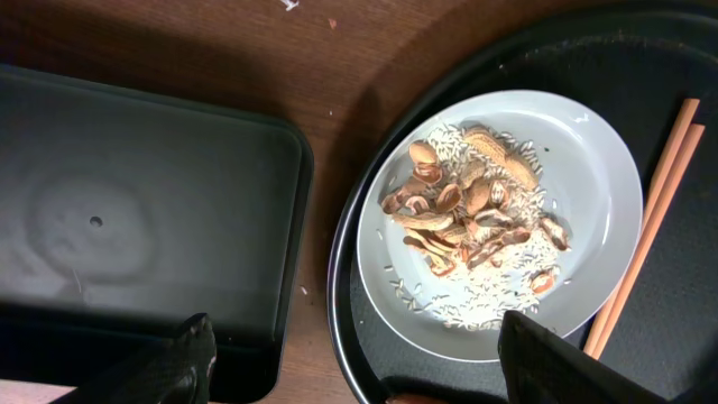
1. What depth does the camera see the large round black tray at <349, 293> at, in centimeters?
25.5 centimeters
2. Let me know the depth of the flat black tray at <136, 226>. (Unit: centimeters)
23.6 centimeters
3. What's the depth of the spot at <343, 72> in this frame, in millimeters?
221 millimeters
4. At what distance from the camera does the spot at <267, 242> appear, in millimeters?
245 millimeters
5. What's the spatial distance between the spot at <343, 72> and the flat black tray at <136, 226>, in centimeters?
16.6 centimeters
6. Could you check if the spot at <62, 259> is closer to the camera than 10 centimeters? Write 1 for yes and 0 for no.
0
